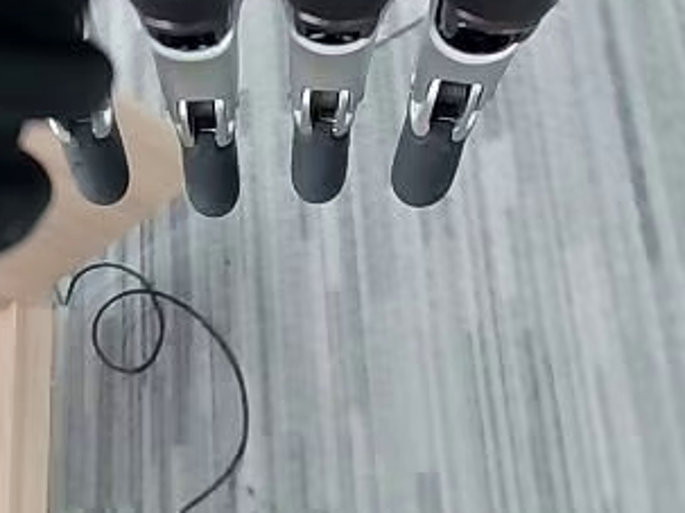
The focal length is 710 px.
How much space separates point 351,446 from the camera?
30.18 inches

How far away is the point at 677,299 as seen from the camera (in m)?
0.666

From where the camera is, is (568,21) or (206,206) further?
(568,21)

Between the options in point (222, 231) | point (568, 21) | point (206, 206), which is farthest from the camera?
point (222, 231)

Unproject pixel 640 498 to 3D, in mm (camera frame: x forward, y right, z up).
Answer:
(625, 237, -199)

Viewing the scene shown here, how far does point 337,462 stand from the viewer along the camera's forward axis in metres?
0.769

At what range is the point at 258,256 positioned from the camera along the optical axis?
3.001 feet

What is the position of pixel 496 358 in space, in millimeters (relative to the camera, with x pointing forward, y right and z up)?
(722, 143, -99)

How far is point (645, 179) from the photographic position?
2.335 feet

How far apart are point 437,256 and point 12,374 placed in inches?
26.15

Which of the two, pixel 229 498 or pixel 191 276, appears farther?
pixel 191 276

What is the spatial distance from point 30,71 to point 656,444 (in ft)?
2.163

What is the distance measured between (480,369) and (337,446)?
17.0cm

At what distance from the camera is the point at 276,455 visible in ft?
2.655

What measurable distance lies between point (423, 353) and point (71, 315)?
0.607 metres

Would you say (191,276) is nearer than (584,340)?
No

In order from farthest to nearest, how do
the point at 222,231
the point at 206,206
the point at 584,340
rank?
1. the point at 222,231
2. the point at 584,340
3. the point at 206,206

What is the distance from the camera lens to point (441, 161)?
6.92 inches

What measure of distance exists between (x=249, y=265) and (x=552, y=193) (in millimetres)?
357

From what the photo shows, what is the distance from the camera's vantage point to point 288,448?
31.68 inches

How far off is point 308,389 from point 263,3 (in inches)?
21.71

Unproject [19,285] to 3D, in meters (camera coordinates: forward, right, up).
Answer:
(1.029, -0.492, -0.038)

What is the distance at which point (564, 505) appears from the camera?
0.650 m
